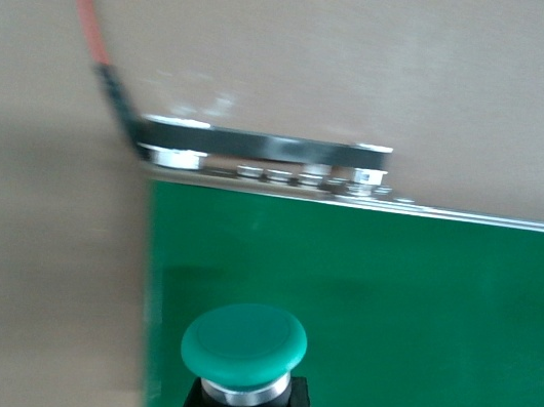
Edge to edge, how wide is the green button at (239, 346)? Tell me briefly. To grasp the green button at (239, 346), the gripper must open about 4.0 cm.
